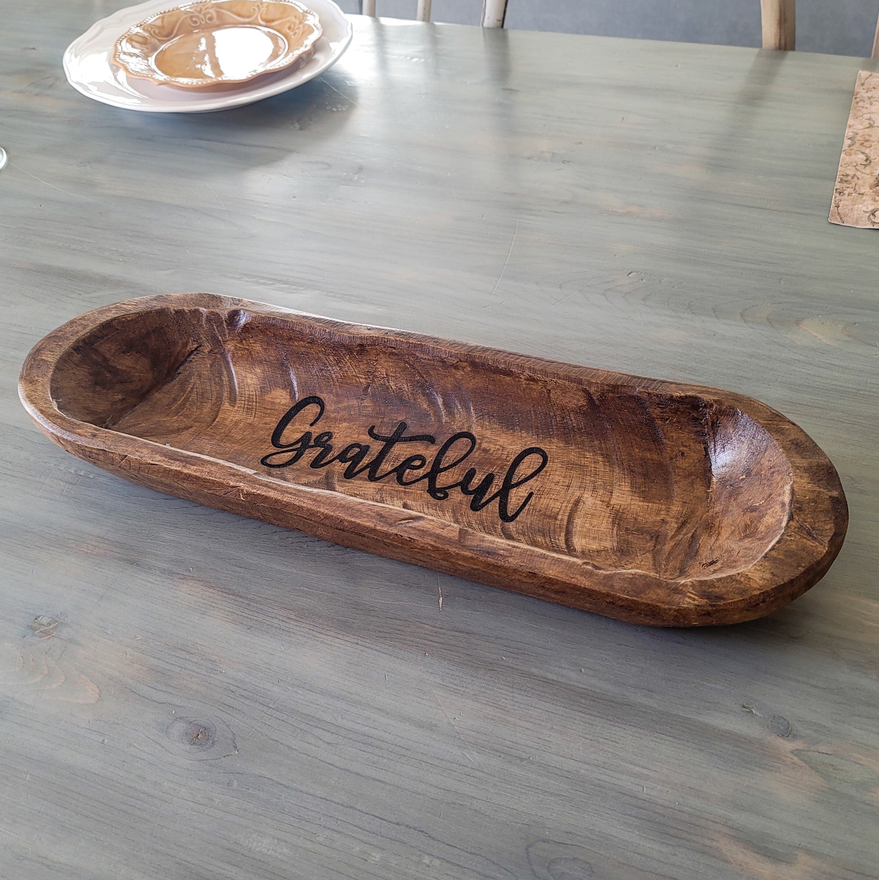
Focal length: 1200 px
Based on the photo, the length of the oval carved wood bowl seen at column 451, row 454 is estimated at 18.5 inches.
The camera sees the oval carved wood bowl seen at column 451, row 454 at a depth of 27.7 inches.
Measured across, the oval carved wood bowl seen at column 451, row 454 comes to 4.9 inches.
